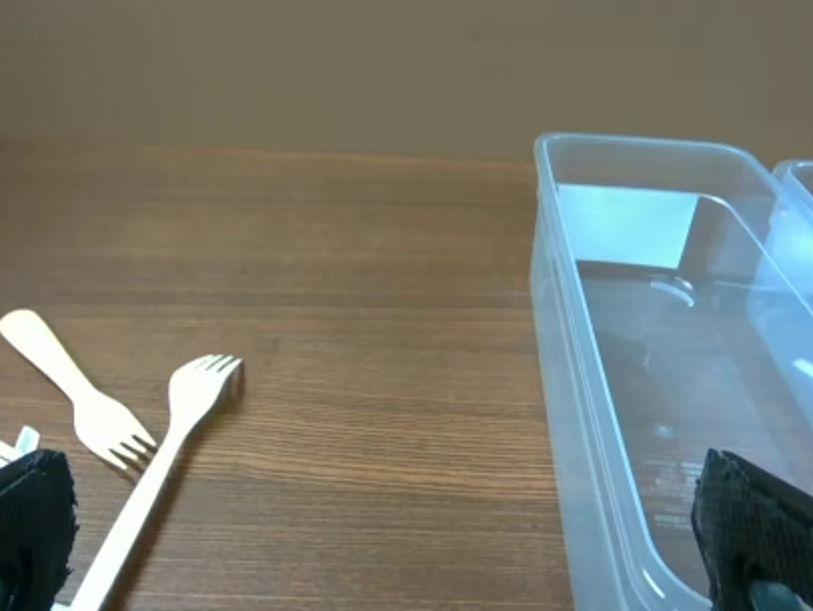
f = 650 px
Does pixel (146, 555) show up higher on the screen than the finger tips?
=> No.
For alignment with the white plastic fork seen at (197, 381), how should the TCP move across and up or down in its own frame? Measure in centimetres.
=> In the gripper frame, pointing the fingers straight at the white plastic fork seen at (197, 381) calls for a shift of 9.8 centimeters to the left and 13.4 centimeters down.
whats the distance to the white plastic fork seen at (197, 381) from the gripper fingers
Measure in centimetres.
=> From the fingertips, the distance to the white plastic fork seen at (197, 381) comes to 26.0 centimeters.
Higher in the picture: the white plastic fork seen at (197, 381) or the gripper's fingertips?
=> In the picture, the white plastic fork seen at (197, 381) appears higher than the gripper's fingertips.
